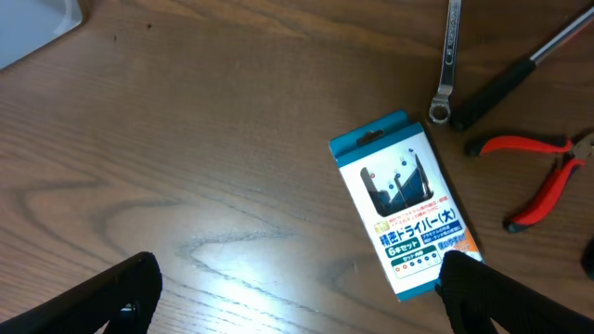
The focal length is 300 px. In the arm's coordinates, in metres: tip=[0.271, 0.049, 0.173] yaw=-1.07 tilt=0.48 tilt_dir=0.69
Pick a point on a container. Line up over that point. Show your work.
Container: pixel (33, 27)
Going straight down, the gripper lands at: (314, 212)
Error right in the picture ≈ -0.293 m
Error up in the picture ≈ 0.188 m
Picture right, in the arm's axes = (cos(yaw), sin(yaw)) = (cos(-1.07), sin(-1.07)) = (0.480, -0.877)
Picture up, in the arm's axes = (-sin(yaw), cos(yaw)) = (0.877, 0.480)
Move = error right × picture right + error up × picture up = -0.293 × (0.480, -0.877) + 0.188 × (0.877, 0.480) = (0.024, 0.347) m
New position = tip + move = (0.271, 0.049) + (0.024, 0.347) = (0.295, 0.396) m
Distance to move = √(0.024² + 0.347²) = 0.348 m
Already lined up (within 0.02 m)? 0.348 ≥ 0.02, so no
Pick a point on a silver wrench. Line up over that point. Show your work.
Silver wrench: pixel (448, 56)
Going straight down, the gripper lands at: (314, 212)
Error right in the picture ≈ 0.117 m
Error up in the picture ≈ 0.139 m
Picture right, in the arm's axes = (cos(yaw), sin(yaw)) = (cos(-1.07), sin(-1.07)) = (0.480, -0.877)
Picture up, in the arm's axes = (-sin(yaw), cos(yaw)) = (0.877, 0.480)
Move = error right × picture right + error up × picture up = 0.117 × (0.480, -0.877) + 0.139 × (0.877, 0.480) = (0.178, -0.036) m
New position = tip + move = (0.271, 0.049) + (0.178, -0.036) = (0.449, 0.013) m
Distance to move = √(0.178² + (-0.036)²) = 0.182 m
Already lined up (within 0.02 m)? 0.182 ≥ 0.02, so no
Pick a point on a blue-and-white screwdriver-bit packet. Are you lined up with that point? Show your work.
Blue-and-white screwdriver-bit packet: pixel (403, 204)
Going straight down, the gripper lands at: (314, 212)
Error right in the picture ≈ 0.074 m
Error up in the picture ≈ 0.010 m
Picture right, in the arm's axes = (cos(yaw), sin(yaw)) = (cos(-1.07), sin(-1.07)) = (0.480, -0.877)
Picture up, in the arm's axes = (-sin(yaw), cos(yaw)) = (0.877, 0.480)
Move = error right × picture right + error up × picture up = 0.074 × (0.480, -0.877) + 0.010 × (0.877, 0.480) = (0.044, -0.060) m
New position = tip + move = (0.271, 0.049) + (0.044, -0.060) = (0.315, -0.011) m
Distance to move = √(0.044² + (-0.060)²) = 0.074 m
Lined up (within 0.02 m)? 0.074 ≥ 0.02, so no
